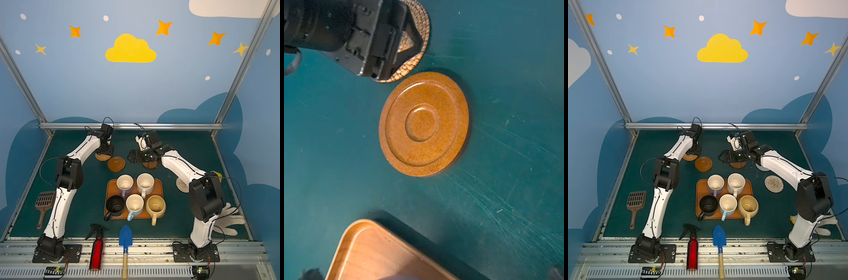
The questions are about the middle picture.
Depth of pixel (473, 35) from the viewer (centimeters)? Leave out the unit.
27.6

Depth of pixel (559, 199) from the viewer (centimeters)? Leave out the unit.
21.0

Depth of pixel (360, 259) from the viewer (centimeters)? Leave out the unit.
28.5

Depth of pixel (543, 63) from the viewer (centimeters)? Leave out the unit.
23.6

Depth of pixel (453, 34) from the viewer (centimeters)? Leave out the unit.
28.7

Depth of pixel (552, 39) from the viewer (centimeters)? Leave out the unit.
23.7

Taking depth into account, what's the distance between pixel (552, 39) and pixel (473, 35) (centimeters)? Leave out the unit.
8.1

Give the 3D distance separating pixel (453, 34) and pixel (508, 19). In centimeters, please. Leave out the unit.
6.0

